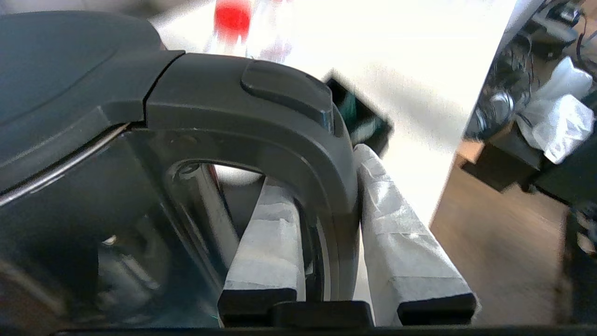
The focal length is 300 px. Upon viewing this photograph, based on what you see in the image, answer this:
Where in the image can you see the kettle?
(84, 94)

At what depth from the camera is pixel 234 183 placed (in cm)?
39.2

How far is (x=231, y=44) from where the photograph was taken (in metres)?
0.287
